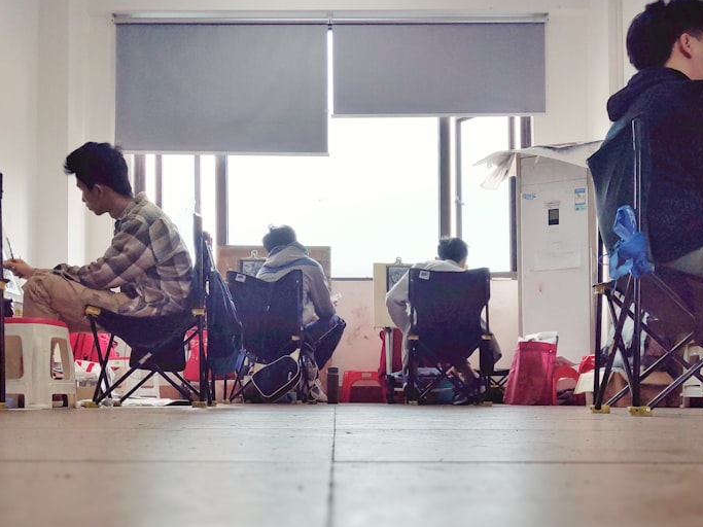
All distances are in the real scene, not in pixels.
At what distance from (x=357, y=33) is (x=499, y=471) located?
6.88 meters

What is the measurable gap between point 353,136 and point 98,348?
4432 millimetres

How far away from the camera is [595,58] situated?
7.31 m

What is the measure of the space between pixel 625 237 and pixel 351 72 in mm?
5313

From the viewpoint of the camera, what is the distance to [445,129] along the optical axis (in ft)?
25.1

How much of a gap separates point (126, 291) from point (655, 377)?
7.53 ft

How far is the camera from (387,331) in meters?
6.14

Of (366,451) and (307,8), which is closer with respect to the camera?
(366,451)

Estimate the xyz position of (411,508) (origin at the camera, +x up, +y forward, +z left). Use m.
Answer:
(-0.17, 0.66, -0.04)

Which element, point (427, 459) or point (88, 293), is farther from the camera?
point (88, 293)

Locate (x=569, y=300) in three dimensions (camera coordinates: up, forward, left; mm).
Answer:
(-249, 6620, -1488)

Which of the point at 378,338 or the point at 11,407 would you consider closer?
the point at 11,407

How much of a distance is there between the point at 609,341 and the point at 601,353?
110 millimetres

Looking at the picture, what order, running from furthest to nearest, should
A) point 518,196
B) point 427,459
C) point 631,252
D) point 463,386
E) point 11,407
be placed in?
point 518,196
point 463,386
point 11,407
point 631,252
point 427,459

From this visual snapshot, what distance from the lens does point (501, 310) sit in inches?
292

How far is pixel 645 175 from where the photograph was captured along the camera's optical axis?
2.41m

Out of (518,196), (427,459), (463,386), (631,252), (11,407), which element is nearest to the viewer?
(427,459)

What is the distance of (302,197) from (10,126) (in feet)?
7.70

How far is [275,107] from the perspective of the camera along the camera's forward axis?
7.44m

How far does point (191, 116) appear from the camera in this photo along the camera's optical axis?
7379mm

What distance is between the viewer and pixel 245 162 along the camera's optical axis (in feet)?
25.2

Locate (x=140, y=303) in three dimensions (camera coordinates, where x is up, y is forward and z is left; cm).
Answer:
(-14, 344, 76)

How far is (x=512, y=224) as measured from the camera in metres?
7.63
